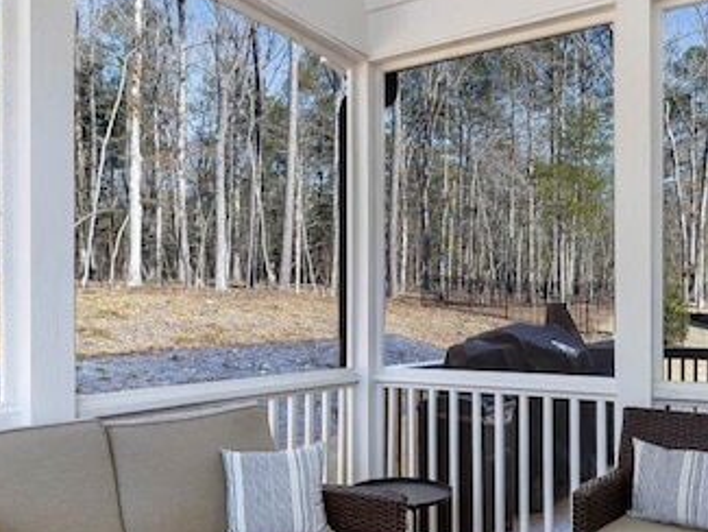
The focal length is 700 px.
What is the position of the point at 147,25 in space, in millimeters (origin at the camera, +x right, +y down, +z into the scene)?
(-848, -999, 3150)

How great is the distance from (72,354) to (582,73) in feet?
8.79

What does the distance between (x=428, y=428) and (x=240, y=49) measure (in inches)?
87.2

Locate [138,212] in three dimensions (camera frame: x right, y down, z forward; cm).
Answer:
(-87, -21, 304)

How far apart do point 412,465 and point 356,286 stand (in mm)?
1090

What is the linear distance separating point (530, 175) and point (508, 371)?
3.43 feet

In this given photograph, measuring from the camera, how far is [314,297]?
13.1 feet

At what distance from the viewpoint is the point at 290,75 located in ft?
12.7

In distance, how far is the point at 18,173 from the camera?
2599mm

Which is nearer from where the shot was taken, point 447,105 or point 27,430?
point 27,430

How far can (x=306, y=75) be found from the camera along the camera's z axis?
3.99 metres

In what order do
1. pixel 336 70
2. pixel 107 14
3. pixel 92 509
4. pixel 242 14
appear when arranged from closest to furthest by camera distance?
pixel 92 509
pixel 107 14
pixel 242 14
pixel 336 70

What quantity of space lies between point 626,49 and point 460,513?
8.42 ft

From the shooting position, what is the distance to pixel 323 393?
153 inches

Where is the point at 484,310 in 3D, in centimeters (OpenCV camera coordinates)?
(73, 25, 383)

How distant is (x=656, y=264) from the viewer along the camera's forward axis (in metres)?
3.19

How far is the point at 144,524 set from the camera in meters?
2.39

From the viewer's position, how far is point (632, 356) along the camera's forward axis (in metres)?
3.17

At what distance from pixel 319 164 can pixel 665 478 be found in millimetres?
2466

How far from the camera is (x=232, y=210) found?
3461 millimetres

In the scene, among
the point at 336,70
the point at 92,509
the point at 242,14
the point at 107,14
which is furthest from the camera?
the point at 336,70

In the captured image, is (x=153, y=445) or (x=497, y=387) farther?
(x=497, y=387)
